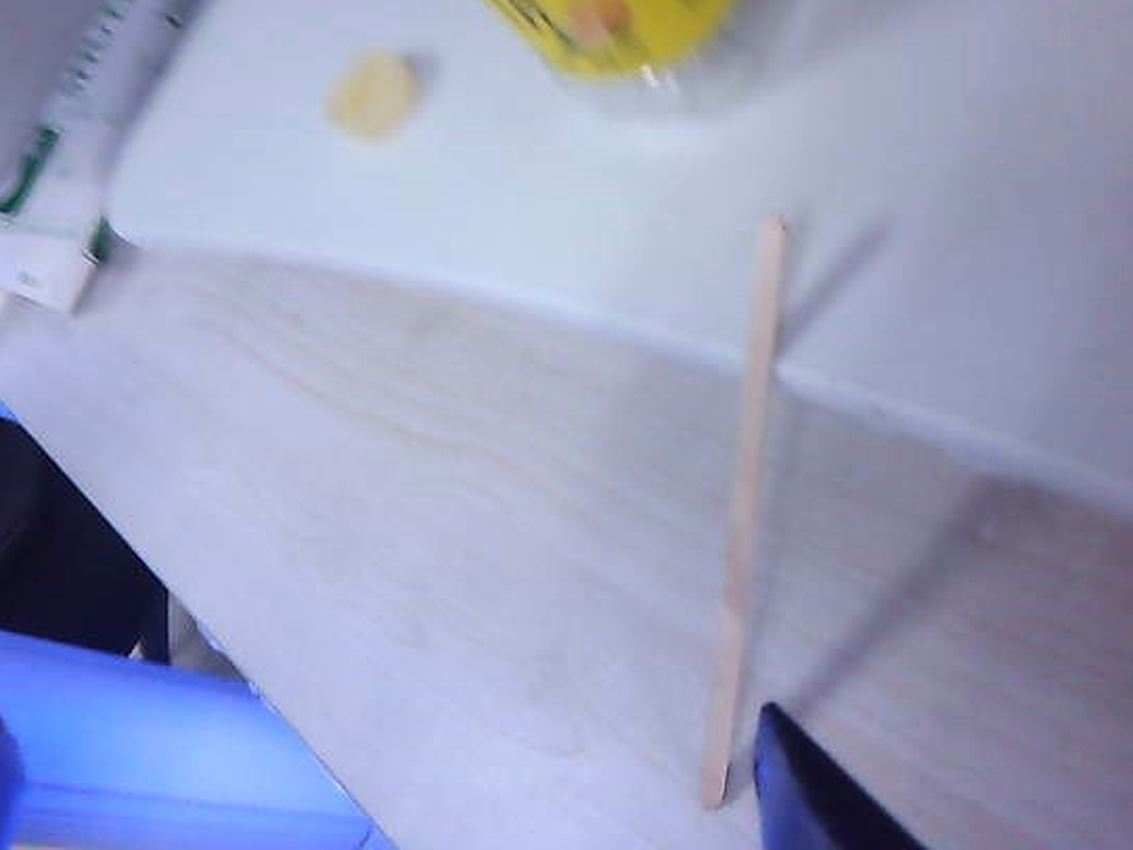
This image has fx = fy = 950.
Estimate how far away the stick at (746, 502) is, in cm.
21.9
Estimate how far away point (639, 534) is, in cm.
26.7
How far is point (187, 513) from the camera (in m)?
0.429
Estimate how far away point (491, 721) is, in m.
0.275
